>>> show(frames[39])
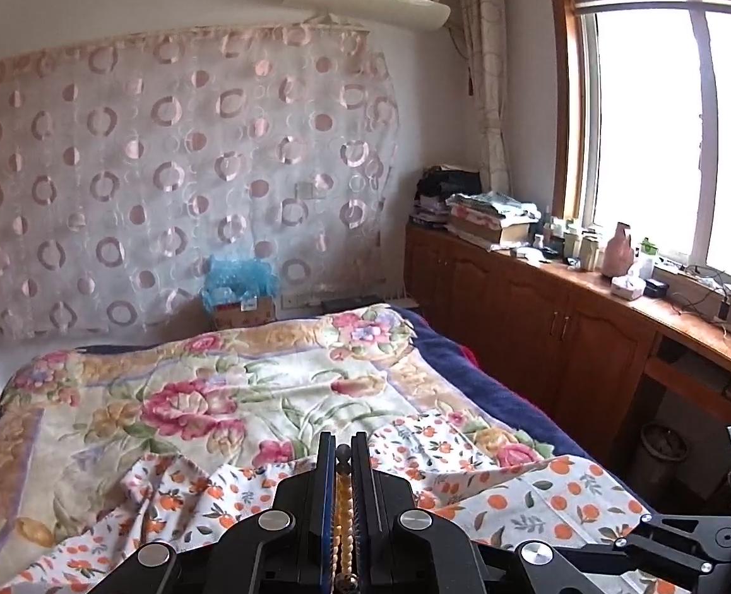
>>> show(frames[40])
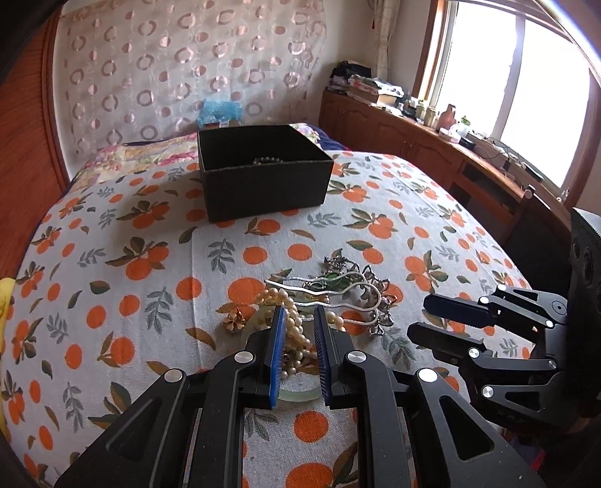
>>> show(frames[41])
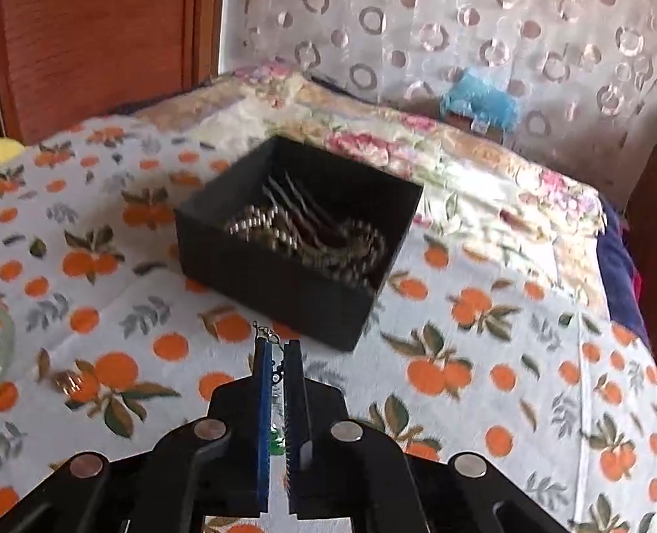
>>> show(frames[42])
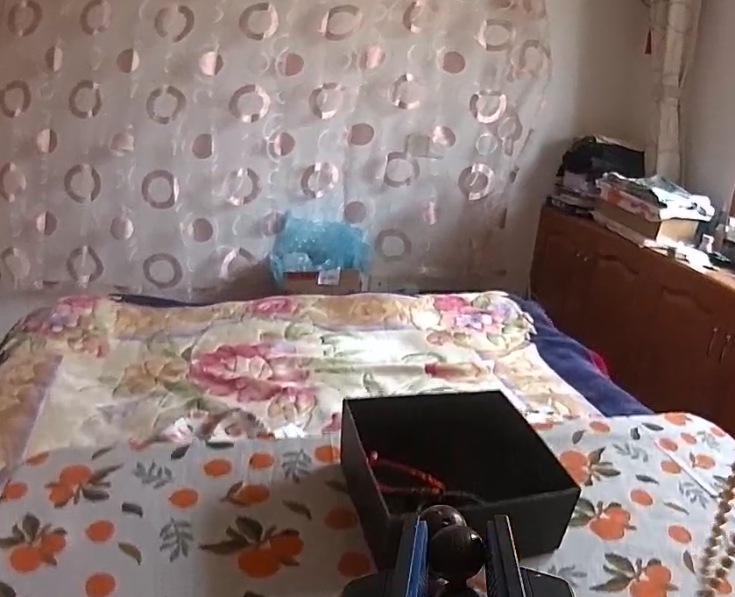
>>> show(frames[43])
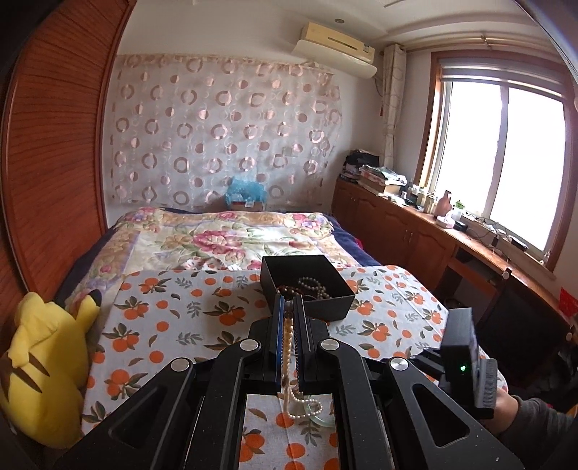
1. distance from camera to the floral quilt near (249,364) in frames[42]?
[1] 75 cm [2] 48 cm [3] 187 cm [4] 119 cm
[4]
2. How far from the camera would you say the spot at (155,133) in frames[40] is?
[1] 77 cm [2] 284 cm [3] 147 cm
[3]
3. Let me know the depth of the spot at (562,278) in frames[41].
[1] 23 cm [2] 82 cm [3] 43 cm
[2]
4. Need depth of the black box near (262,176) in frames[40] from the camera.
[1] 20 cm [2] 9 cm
[1]
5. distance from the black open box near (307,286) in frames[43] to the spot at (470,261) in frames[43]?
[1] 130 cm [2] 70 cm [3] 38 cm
[1]
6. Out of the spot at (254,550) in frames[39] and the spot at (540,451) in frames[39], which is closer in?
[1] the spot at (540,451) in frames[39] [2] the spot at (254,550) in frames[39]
[2]
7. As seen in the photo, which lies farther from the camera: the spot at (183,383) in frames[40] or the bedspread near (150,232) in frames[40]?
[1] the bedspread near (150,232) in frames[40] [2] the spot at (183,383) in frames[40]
[1]
